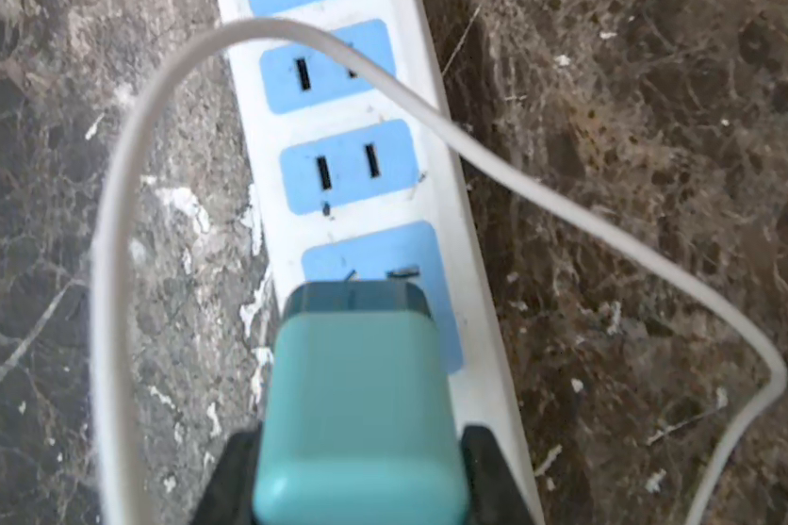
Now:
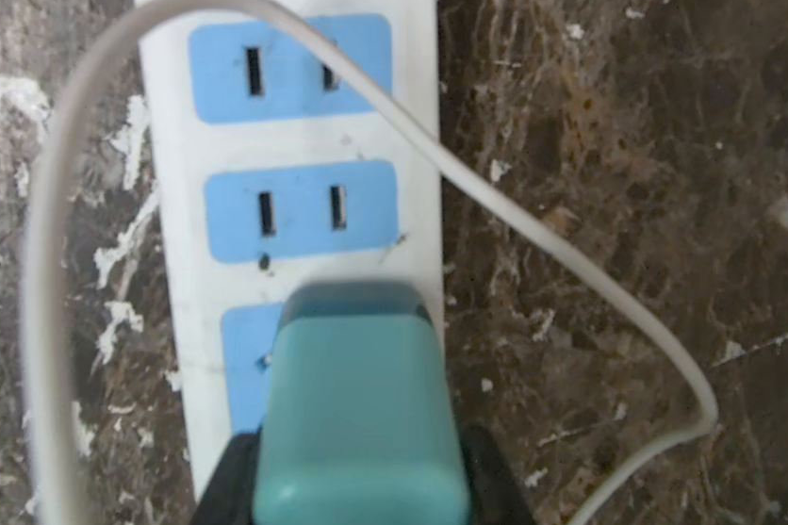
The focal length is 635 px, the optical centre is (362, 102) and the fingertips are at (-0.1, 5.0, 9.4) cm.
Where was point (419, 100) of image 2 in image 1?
[420, 82]
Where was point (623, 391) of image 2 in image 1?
[717, 375]
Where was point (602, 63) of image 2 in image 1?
[594, 79]
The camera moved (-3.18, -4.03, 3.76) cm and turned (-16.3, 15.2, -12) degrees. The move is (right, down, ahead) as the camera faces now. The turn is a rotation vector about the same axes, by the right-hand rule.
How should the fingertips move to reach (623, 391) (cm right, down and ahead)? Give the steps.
Same point in image 1: (717, 375)
Lens distortion: small
Corrected for the turn = (717, 375) rotated by (16.3, -15.2, 12) degrees = (467, 205)
Shift in y = 205 - 391 = -186 px
Pixels from centre = 205 - 102 = 103 px
Depth = (focal length · move down - pixels from centre · move ahead) / shift = (635 · (-4.03) - 103 · 3.76) / (-186) = (-2559.05 - 387.28) / (-186) = -2946.33 / (-186) = 15.8 cm
Right of the camera ≈ 6.5 cm
Down from the camera ≈ 6.8 cm
From the fingertips = (right, down, depth) - fingertips = (6.5, 6.8, 15.8) - (-0.1, 5.0, 9.4) = (6.6, 1.8, 6.4) cm
Between the fingers? no
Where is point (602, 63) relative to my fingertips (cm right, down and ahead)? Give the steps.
Same point in image 1: (594, 79)
Lens distortion: small
Corrected for the turn = (594, 79) rotated by (16.3, -15.2, 12) degrees = (440, -70)
Shift in x = 440 - 602 = -162 px
Pixels from centre = 440 - 362 = 78 px
Depth = (focal length · move right - pixels from centre · move ahead) / shift = (635 · (-3.18) - 78 · 3.76) / (-162) = (-2019.3 - 293.28) / (-162) = -2312.58 / (-162) = 14.3 cm
Right of the camera = (x - centre x) · depth / focal length = (602 - 362) · 14.3 / 635 = 5.4 cm
Down from the camera = (y - centre y) · depth / focal length = (63 - 102) · 14.3 / 635 = -0.9 cm
From the fingertips = (right, down, depth) - fingertips = (5.4, -0.9, 14.3) - (-0.1, 5.0, 9.4) = (5.5, -5.9, 4.9) cm
Between the fingers? no
